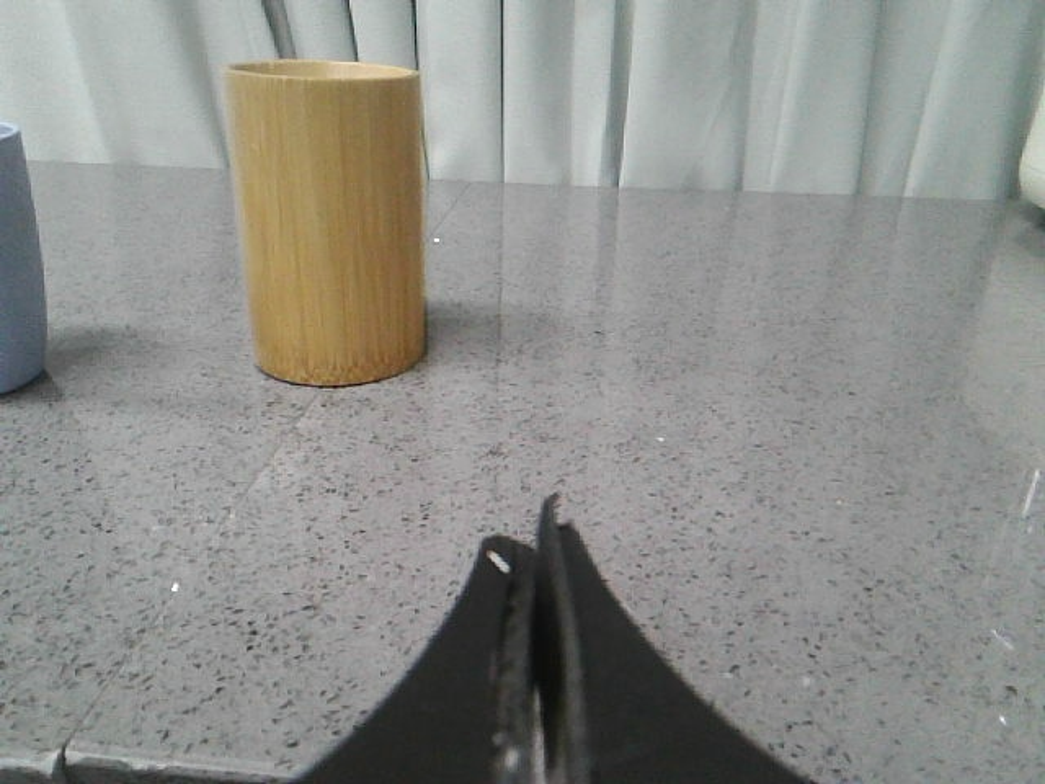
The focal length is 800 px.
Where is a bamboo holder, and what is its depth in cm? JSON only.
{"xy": [324, 131], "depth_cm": 31.3}
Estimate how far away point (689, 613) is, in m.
0.233
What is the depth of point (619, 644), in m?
0.082
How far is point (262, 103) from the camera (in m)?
0.310
